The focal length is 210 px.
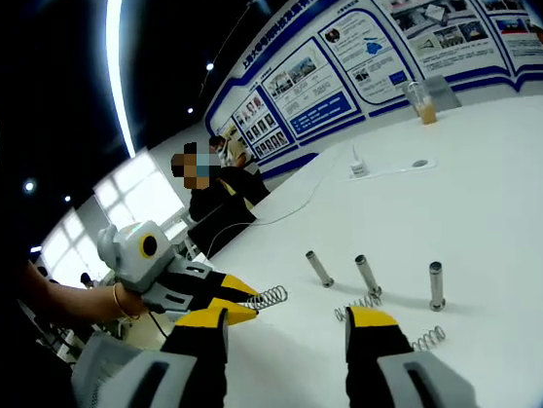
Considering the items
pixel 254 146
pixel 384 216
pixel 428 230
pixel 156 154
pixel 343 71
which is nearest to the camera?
pixel 428 230

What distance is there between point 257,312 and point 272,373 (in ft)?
0.271

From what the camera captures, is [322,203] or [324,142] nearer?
[322,203]

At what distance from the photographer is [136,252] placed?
0.177 m

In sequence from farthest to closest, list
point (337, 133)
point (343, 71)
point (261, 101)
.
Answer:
point (261, 101), point (337, 133), point (343, 71)

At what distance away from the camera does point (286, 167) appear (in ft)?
12.035

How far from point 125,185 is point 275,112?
365.9 cm

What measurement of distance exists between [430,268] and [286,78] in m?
2.872

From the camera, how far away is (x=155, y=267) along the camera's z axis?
0.200 m

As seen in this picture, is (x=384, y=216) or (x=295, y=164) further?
(x=295, y=164)

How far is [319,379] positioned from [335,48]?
2504 millimetres

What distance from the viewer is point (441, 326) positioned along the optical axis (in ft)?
0.354

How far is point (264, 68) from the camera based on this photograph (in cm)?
251.1

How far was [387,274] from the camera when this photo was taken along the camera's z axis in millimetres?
207

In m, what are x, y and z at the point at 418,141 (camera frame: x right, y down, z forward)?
(0.451, -0.201, 0.493)

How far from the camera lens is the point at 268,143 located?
140.14 inches

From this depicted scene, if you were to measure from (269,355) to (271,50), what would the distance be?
9.997 ft

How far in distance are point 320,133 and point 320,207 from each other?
242.8 cm

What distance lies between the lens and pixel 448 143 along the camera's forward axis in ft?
1.210

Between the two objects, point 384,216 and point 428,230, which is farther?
point 384,216

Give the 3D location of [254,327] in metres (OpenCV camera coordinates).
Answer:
(-0.028, 0.178, 0.257)

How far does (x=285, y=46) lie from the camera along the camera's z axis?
80.35 inches

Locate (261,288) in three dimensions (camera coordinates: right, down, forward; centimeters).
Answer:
(-2.0, 14.9, 34.0)
